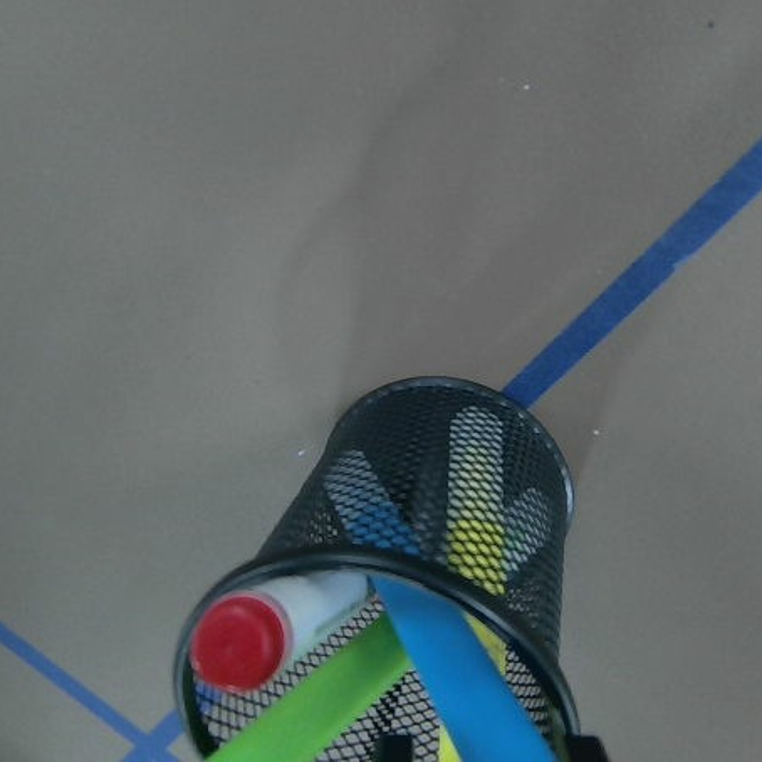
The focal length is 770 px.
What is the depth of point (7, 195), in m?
0.248
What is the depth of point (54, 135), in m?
0.237
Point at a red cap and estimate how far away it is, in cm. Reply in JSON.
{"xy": [239, 640], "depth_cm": 14.6}
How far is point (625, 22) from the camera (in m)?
0.194
